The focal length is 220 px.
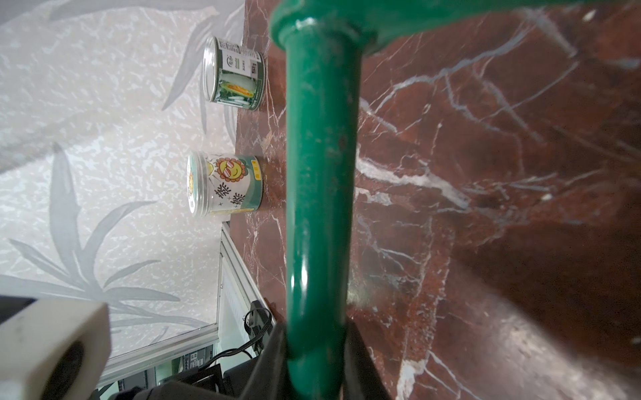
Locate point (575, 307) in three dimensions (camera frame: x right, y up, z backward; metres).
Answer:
(0.101, -0.038, -0.087)

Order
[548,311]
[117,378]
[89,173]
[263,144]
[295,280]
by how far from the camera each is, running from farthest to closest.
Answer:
1. [117,378]
2. [89,173]
3. [263,144]
4. [548,311]
5. [295,280]

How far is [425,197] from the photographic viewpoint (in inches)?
5.22

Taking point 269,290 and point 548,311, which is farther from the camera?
point 269,290

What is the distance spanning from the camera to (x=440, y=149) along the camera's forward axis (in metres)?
0.12

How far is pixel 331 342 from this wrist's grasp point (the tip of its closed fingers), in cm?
2.7

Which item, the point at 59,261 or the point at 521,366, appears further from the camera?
the point at 59,261

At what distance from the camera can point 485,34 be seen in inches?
4.17

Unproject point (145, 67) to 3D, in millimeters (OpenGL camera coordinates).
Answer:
(-260, 194, -349)

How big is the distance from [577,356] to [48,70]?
54.9 cm

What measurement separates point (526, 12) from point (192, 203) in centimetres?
33.6

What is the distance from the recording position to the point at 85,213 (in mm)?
377

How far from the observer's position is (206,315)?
0.58 m

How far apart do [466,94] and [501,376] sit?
0.423ft

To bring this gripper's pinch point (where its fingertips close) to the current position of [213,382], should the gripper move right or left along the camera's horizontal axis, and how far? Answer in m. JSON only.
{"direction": "left", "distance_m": 0.112}

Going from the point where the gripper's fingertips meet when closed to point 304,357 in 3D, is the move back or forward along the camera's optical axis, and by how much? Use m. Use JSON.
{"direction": "back", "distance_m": 0.024}

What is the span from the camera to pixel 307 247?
0.214ft

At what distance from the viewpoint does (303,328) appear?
0.229 ft

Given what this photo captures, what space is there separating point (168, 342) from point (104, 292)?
0.19 m

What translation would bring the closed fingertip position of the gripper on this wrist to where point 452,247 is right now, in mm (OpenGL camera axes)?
(75, 28, -26)

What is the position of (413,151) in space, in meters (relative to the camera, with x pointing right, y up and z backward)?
(0.061, 0.029, -0.137)

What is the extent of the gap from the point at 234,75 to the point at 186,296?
0.48 metres

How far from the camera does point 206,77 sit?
30.2cm

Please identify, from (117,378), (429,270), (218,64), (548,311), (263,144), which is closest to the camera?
(548,311)

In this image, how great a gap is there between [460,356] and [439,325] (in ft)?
0.05

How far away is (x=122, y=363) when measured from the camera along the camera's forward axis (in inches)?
19.21

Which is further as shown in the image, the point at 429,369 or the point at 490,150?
the point at 429,369
